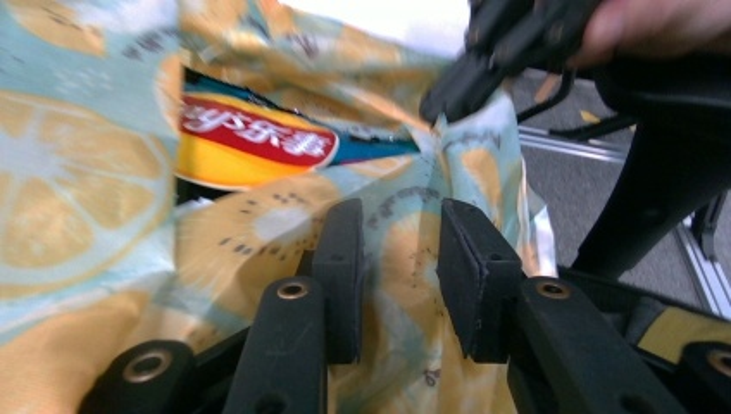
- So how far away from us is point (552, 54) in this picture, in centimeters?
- 17 cm.
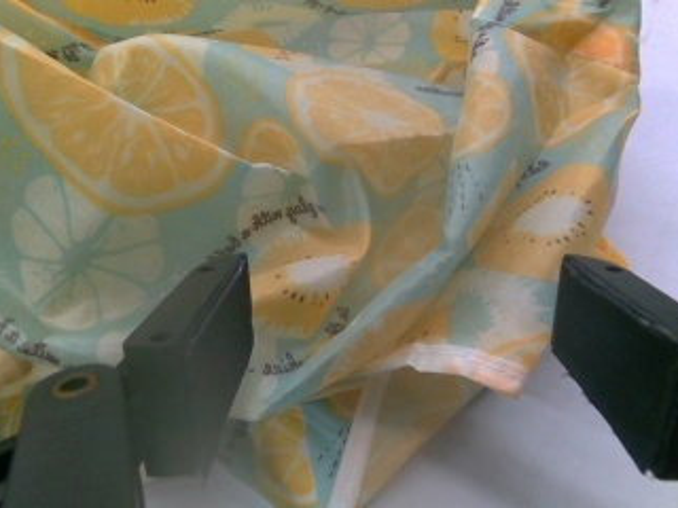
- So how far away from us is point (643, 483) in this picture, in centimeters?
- 12 cm.
